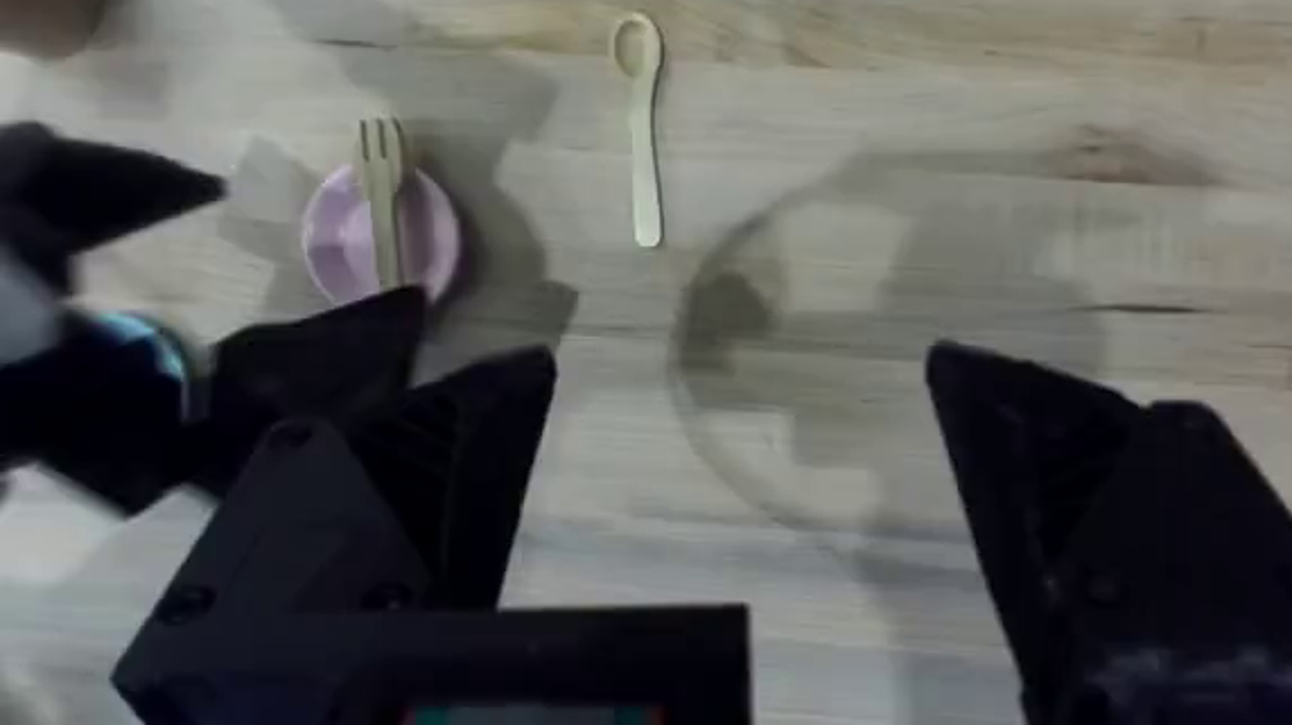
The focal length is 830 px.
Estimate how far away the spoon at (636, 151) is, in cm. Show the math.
Actual size ≈ 10.9 cm
Opposite edges: (636, 14), (636, 242)
Apparent size = 242 − 14 = 228 px
Depth = focal length × actual size / apparent size = 830 × 10.9 / 228 = 39.7 cm
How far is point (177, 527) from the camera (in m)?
0.433
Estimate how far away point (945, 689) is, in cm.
41.1
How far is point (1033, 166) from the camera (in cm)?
38.8
